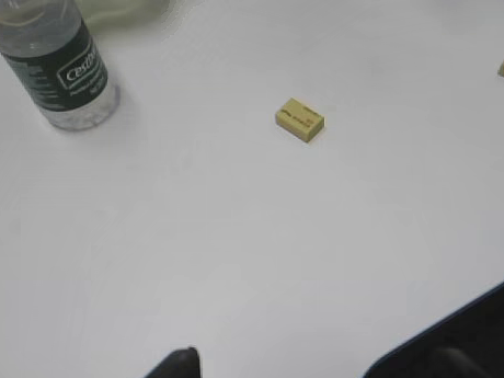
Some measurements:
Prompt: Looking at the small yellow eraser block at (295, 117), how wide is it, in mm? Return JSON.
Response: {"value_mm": 33}

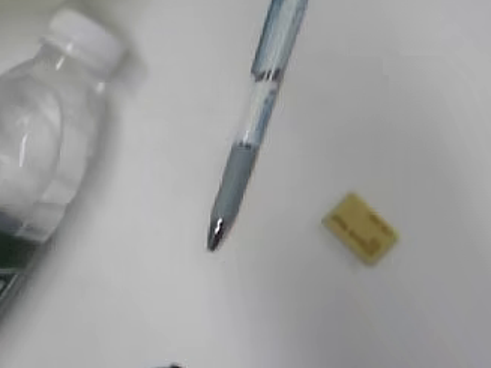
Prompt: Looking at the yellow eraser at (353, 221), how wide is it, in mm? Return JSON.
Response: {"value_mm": 22}

